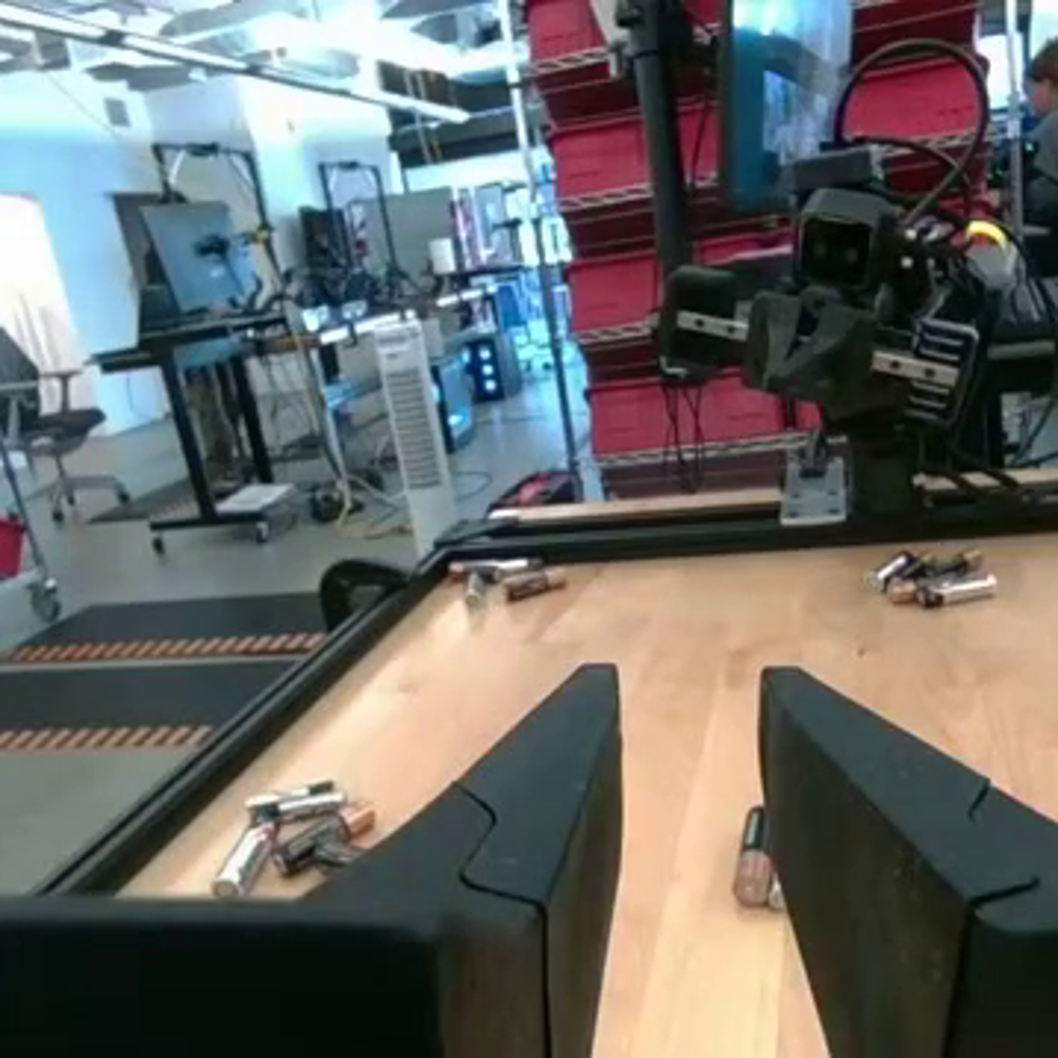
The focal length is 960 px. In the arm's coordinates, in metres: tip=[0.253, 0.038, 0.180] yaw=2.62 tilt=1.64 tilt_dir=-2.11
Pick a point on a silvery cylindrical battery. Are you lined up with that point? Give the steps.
Silvery cylindrical battery: at (246, 859)
Going straight down, the gripper lands: below the image
Error right in the image ≈ -0.208 m
Error up in the image ≈ 0.274 m
Image right, in the arm's axes = (cos(yaw), sin(yaw)) = (cos(2.62), sin(2.62)) = (-0.867, 0.498)
Image up, in the arm's axes = (-sin(yaw), cos(yaw)) = (-0.498, -0.867)
Move = error right × image right + error up × image up = -0.208 × (-0.867, 0.498) + 0.274 × (-0.498, -0.867) = (0.044, -0.341) m
Goal = tip + move = (0.253, 0.038) + (0.044, -0.341) = (0.297, -0.303) m
Length of the move = √(0.044² + (-0.341)²) = 0.344 m
Lined up (within 0.02 m)? 0.344 ≥ 0.02, so no
